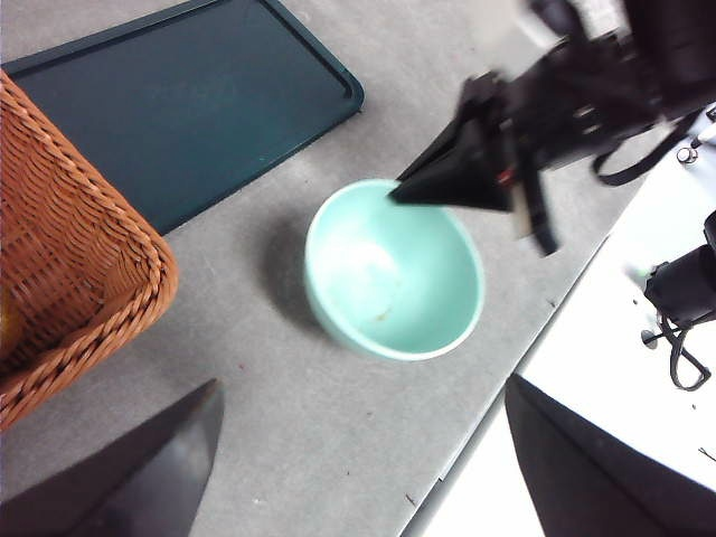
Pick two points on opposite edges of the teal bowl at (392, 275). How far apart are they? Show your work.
Physical span ≈ 12.6 cm
Edge pixels: (308, 228), (476, 323)
Span in the image = √((476 - 308)² + (323 - 228)²) = 193 px
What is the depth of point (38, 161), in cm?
28.9
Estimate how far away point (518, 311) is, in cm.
44.2
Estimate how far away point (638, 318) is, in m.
0.492
